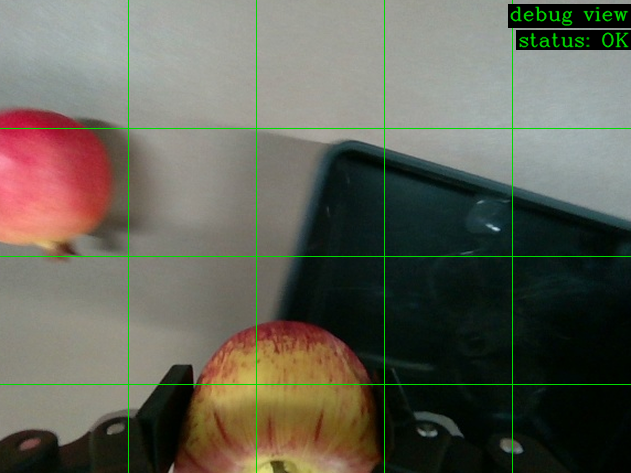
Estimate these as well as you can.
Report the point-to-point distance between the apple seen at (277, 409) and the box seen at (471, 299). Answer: ~230 mm
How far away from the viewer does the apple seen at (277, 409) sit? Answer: ~122 mm
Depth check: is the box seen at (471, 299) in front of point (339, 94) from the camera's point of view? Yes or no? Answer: no
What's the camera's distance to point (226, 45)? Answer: ~262 mm
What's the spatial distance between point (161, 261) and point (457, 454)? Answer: ~244 mm
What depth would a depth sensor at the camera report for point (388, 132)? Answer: ~280 mm
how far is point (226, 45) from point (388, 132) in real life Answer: ~116 mm
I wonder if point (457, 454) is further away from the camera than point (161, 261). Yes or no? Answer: no
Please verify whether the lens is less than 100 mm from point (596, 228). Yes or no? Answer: no
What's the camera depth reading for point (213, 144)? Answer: ~279 mm
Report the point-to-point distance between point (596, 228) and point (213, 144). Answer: ~273 mm
